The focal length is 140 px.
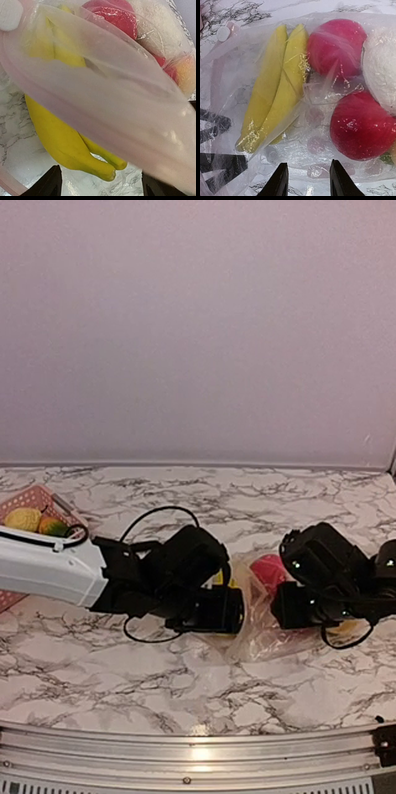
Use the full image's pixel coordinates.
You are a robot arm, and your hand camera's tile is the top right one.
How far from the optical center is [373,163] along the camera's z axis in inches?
6.39

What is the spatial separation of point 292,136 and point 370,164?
11.9cm

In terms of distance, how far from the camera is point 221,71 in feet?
0.83

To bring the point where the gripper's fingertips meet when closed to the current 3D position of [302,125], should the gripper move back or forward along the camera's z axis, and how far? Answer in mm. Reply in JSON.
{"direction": "forward", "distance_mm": 105}

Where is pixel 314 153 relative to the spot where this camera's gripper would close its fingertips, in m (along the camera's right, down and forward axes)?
(0.016, 0.027, 0.092)

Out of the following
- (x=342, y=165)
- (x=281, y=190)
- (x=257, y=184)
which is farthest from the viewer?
(x=257, y=184)

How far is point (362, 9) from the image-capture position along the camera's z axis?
0.20 m

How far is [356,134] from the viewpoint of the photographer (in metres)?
0.12

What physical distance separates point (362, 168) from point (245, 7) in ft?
1.27

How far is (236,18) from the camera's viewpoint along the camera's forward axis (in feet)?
0.88

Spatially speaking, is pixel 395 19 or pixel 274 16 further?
pixel 274 16

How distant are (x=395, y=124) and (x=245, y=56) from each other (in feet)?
0.84

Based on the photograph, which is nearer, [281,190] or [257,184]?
[281,190]

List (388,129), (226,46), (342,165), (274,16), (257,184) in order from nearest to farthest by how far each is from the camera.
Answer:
1. (388,129)
2. (342,165)
3. (257,184)
4. (274,16)
5. (226,46)

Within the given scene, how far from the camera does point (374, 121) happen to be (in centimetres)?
11.0

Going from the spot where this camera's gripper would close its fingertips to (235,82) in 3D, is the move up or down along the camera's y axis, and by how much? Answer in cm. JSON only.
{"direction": "up", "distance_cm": 7.9}

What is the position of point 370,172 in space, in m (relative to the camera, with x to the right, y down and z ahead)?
(0.101, 0.106, 0.162)

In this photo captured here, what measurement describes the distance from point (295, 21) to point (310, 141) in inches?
7.94

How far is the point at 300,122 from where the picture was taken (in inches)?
7.90

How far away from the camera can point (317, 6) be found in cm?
22.0

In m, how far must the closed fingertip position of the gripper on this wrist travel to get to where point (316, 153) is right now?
0.10

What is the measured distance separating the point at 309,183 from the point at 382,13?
12.17 inches

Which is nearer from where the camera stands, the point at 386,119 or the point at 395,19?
the point at 386,119

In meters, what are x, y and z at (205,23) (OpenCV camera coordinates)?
(-0.266, -0.207, 0.302)

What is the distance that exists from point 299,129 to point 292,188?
93mm

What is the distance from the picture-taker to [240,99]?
23.2cm

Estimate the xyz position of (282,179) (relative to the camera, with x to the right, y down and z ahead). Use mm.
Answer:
(-9, 48, 74)
